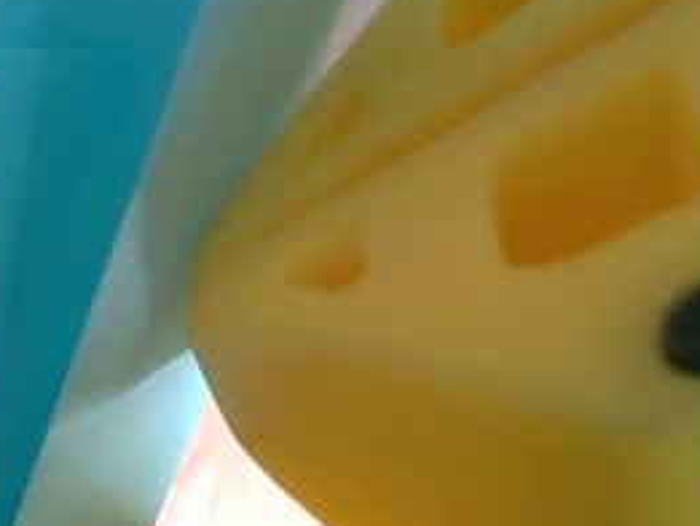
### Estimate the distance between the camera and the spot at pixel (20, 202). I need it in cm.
The distance from the camera to the spot at pixel (20, 202) is 7.8 centimetres.

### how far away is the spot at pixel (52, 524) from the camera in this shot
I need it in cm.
In this image, the depth of the spot at pixel (52, 524) is roughly 8.5 centimetres.

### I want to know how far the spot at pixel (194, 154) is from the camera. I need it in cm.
The spot at pixel (194, 154) is at a depth of 9.2 centimetres.

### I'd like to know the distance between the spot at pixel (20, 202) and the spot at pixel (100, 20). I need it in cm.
As the crow flies, the spot at pixel (20, 202) to the spot at pixel (100, 20) is 1.6 centimetres.

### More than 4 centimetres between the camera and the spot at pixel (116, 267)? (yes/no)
Yes.

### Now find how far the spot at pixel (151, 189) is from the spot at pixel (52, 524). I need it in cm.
The segment joining the spot at pixel (52, 524) and the spot at pixel (151, 189) has a length of 2.9 centimetres.

